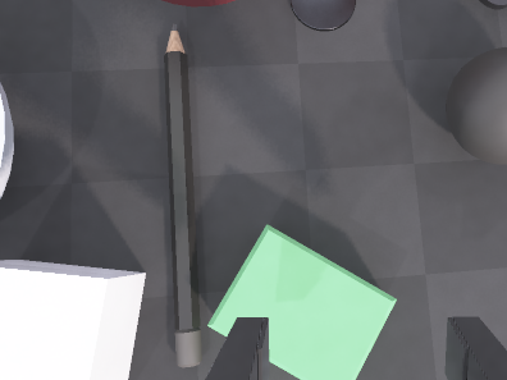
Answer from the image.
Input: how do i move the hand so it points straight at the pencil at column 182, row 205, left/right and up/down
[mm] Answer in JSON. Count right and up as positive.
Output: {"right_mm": -55, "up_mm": 26}
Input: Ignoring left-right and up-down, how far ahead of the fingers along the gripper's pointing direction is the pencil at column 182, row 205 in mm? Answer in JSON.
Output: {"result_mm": 46}
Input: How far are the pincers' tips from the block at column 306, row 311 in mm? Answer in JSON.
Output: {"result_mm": 29}
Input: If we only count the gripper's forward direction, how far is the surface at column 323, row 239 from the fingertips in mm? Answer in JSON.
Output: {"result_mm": 53}
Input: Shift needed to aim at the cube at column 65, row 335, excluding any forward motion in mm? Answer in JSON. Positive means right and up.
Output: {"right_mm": -74, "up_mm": 3}
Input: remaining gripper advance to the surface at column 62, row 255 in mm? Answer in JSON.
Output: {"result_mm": 44}
